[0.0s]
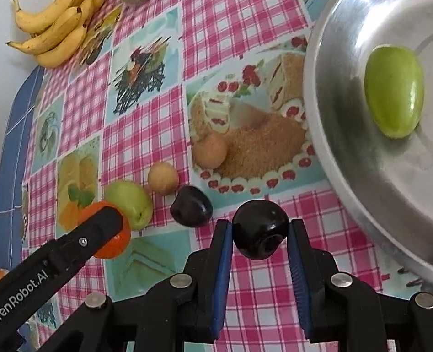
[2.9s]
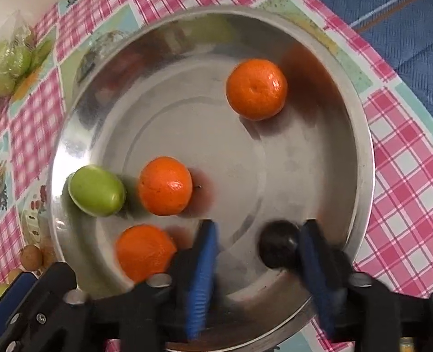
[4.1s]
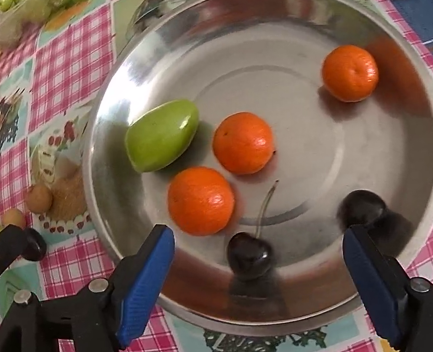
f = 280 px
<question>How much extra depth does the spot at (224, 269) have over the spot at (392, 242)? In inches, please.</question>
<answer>1.7 in</answer>
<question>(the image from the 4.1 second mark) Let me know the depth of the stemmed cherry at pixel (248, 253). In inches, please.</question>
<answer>5.9 in</answer>
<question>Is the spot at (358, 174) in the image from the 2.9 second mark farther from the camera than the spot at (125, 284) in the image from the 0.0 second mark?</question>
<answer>no</answer>
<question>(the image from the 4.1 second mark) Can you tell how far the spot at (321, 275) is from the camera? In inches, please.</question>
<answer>5.8 in</answer>
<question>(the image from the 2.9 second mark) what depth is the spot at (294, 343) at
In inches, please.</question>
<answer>5.6 in</answer>
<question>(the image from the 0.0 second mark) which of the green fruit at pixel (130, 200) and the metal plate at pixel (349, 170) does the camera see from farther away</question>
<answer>the green fruit</answer>
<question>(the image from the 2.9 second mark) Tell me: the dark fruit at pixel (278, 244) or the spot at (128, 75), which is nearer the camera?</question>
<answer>the dark fruit at pixel (278, 244)</answer>
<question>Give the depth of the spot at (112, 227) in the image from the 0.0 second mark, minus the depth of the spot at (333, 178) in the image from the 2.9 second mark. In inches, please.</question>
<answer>1.0 in</answer>
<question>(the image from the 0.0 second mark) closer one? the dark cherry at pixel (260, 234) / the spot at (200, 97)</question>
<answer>the dark cherry at pixel (260, 234)</answer>
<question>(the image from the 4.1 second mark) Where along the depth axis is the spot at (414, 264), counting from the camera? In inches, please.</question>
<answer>5.3 in</answer>
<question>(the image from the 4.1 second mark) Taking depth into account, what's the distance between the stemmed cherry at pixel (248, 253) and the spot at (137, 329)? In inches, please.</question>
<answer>3.4 in</answer>
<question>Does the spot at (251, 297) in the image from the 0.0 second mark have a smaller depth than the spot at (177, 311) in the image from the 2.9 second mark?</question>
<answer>no</answer>
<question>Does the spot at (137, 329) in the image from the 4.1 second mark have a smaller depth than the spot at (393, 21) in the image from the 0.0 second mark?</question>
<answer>yes</answer>
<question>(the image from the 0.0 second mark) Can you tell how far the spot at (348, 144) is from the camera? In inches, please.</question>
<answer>5.6 in</answer>
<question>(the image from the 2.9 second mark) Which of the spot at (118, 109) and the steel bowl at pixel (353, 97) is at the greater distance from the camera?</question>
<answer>the spot at (118, 109)</answer>
